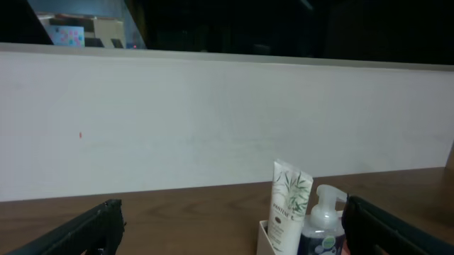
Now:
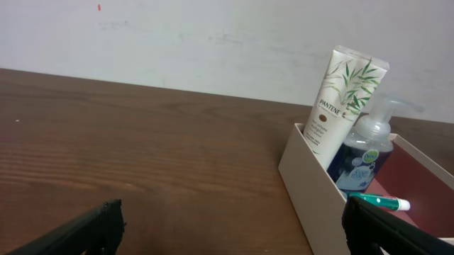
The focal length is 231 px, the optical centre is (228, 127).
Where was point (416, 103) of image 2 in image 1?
[373, 159]
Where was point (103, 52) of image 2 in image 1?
[85, 170]
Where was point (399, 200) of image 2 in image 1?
out of view
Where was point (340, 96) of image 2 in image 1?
[287, 201]
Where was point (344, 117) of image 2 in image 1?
[293, 219]
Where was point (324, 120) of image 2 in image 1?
[279, 221]
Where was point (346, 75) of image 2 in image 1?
[287, 183]
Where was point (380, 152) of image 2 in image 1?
[336, 237]
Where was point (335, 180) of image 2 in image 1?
out of view
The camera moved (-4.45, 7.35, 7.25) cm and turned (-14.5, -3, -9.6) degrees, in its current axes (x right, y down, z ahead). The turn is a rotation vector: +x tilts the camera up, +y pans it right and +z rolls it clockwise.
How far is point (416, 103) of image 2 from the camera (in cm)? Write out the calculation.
Same point in image 1: (373, 159)
Lens distortion: small
With the camera's turn undone = (373, 159) rotated by (14.5, 3, 9.6) degrees = (385, 126)
Parallax in x = 385 − 416 = -31 px
Pixels from centre = 385 − 228 = 157 px
Depth = (focal length × move right − pixels from centre × move ahead) ÷ parallax = (231 × (-4.45) − 157 × 7.25) ÷ (-31) = (-1027.95 − 1138.25) ÷ (-31) = -2166.2 ÷ (-31) = 69.9 cm
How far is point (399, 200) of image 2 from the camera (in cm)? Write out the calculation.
Same point in image 1: out of view, so can't triangulate
Estimated depth ≈ 34.5 cm
